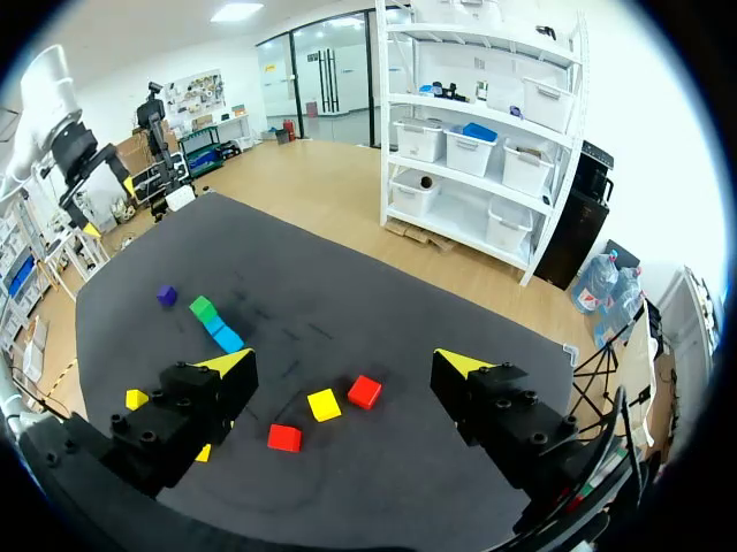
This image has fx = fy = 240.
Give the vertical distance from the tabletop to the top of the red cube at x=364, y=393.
0.030 m
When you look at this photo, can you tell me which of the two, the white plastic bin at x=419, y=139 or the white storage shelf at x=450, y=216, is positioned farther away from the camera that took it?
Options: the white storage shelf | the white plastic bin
the white storage shelf
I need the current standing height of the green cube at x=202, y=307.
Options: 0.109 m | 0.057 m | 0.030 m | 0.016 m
0.057 m
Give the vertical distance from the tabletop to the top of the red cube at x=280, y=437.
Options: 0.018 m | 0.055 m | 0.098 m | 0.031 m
0.031 m
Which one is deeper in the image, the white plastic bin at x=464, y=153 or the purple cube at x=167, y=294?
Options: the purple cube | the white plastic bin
the white plastic bin
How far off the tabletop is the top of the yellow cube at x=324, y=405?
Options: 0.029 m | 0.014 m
0.029 m
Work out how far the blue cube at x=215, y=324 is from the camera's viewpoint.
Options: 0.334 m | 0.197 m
0.334 m
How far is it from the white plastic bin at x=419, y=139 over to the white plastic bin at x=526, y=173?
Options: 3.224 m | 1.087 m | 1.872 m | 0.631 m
0.631 m
